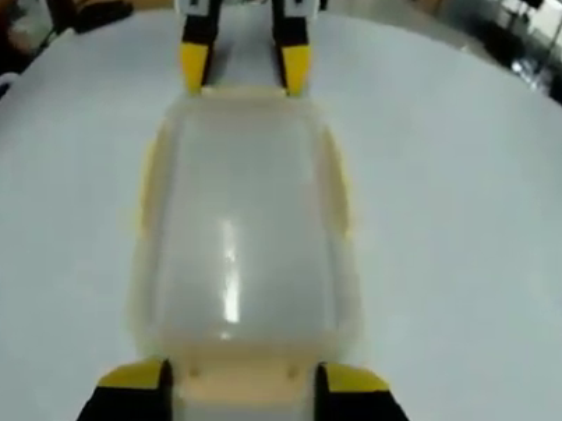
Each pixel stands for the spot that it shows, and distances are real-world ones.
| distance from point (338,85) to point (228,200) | 6.3 in |
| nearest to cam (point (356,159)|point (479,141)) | point (356,159) |
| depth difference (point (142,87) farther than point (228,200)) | 2.5 in |
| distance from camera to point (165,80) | 9.0 in |
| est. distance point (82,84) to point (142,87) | 3.0 in |
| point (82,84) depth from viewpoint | 8.8 in |
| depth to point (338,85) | 9.7 in |
